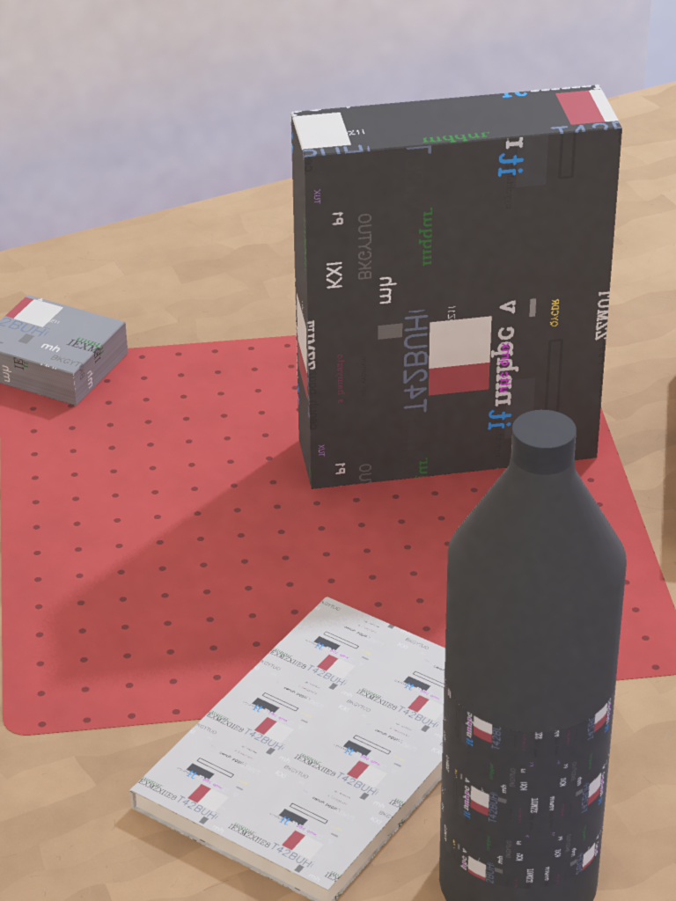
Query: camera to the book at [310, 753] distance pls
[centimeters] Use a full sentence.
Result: Measured from the camera, the book at [310, 753] is 130 centimeters away.
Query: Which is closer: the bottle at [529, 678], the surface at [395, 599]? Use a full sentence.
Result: Out of the bottle at [529, 678] and the surface at [395, 599], closest to the camera is the bottle at [529, 678].
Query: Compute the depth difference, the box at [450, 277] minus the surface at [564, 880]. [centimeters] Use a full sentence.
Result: The difference in camera distance, the box at [450, 277] minus the surface at [564, 880], is 24 centimeters.
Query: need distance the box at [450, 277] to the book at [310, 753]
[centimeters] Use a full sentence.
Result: As the crow flies, the box at [450, 277] to the book at [310, 753] is 33 centimeters.
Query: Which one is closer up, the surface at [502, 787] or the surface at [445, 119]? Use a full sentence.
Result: In the depth comparison of the surface at [502, 787] and the surface at [445, 119], the closer one is the surface at [502, 787].
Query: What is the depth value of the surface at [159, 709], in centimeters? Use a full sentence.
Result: The camera depth at the surface at [159, 709] is 135 centimeters.
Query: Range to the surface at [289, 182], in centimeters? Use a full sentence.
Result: Relative to the camera, the surface at [289, 182] sits at a depth of 185 centimeters.
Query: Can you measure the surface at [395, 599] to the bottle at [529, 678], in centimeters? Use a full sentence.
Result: In the real scene, the surface at [395, 599] and the bottle at [529, 678] are separated by 34 centimeters, point to point.
